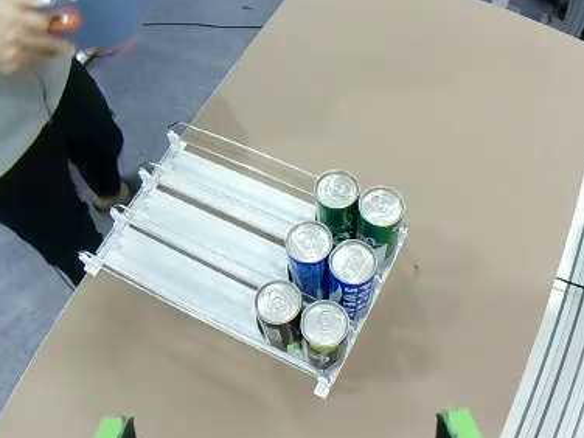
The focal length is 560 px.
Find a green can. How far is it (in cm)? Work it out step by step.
Pixel: (336, 190)
Endpoints: (317, 206), (356, 206)
Size in pixels = 356 − 317 = 39 px
Real size ≈ 4.4 cm
Distance = focal length × real size ÷ size in pixels = 560 × 4.4 ÷ 39 = 63.2 cm
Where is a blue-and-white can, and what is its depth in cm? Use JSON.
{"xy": [353, 260], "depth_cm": 59.3}
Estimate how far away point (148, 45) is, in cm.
218.7
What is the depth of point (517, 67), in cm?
87.3
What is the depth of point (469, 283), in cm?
72.1
